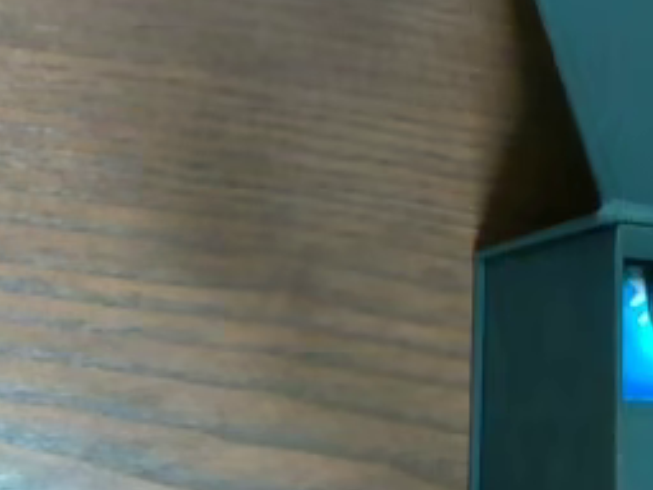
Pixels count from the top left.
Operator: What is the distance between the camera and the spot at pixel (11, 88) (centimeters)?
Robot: 26.0cm.
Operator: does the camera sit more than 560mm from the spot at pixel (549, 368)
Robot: No.
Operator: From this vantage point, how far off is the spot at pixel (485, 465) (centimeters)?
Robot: 27.5cm.
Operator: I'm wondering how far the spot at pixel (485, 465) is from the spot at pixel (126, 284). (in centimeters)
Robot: 13.2cm.
